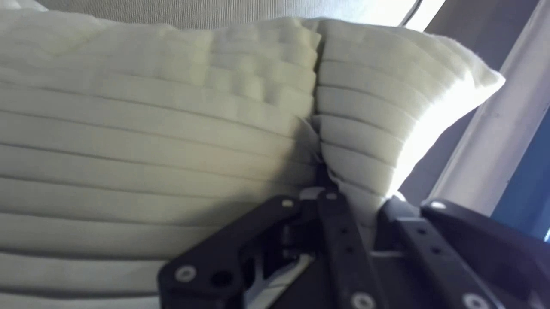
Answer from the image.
Seen from the camera, the spot at <233, 285> lies at a depth of 87 millimeters.
The distance of the spot at <424, 250> from the spot at <233, 285> is about 54 millimeters.
From where the picture was taken, the spot at <171, 290> is about 79 millimeters away.
The segment joining the spot at <223, 268> and the spot at <77, 236> has a length of 54 millimeters.
The distance separating the spot at <171, 290> and the spot at <78, 166> is roughly 58 millimeters.
In camera coordinates, the spot at <77, 236> has a depth of 104 millimeters.
The range from the camera to the spot at <223, 268> is 88 millimeters.
